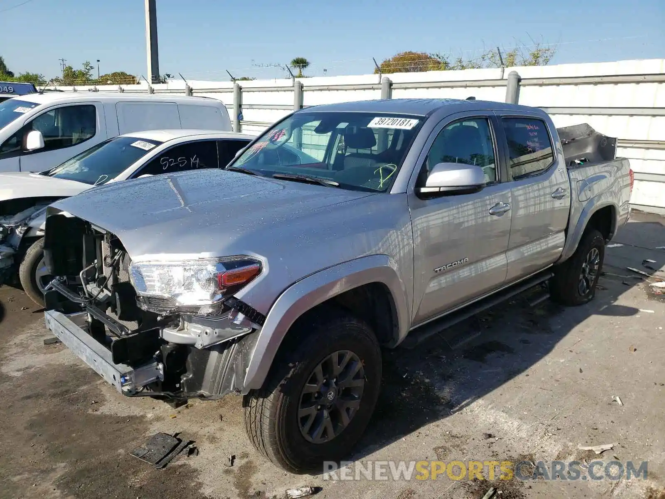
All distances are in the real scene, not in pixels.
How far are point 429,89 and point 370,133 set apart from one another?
30.6 ft

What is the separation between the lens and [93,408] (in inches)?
136

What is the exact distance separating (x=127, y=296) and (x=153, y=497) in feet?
3.48

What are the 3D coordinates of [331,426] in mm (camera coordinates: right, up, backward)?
(-6, -964, -2826)

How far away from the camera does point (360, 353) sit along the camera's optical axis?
285 cm

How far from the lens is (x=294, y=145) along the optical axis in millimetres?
3906

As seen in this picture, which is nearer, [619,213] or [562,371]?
[562,371]

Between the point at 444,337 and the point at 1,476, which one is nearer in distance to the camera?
the point at 1,476

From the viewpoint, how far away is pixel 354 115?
12.3 feet

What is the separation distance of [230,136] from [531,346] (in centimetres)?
421

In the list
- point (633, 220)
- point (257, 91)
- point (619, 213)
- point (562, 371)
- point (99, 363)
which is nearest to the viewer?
point (99, 363)

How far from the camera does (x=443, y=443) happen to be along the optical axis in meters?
3.15

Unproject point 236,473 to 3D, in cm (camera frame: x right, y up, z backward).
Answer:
(-53, -123, -287)

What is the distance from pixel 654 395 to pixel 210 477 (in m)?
3.13

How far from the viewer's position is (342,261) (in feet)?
8.63

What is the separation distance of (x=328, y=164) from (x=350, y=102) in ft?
3.00

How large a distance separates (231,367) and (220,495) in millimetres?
826

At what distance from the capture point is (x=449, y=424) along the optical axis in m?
3.35

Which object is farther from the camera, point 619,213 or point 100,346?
point 619,213

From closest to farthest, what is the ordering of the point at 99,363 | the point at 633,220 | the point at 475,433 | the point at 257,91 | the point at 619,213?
the point at 99,363
the point at 475,433
the point at 619,213
the point at 633,220
the point at 257,91

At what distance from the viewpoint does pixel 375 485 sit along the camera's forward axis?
280 centimetres

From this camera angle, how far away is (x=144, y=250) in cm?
236

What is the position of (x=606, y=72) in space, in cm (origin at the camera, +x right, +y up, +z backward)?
(524, 338, -995)
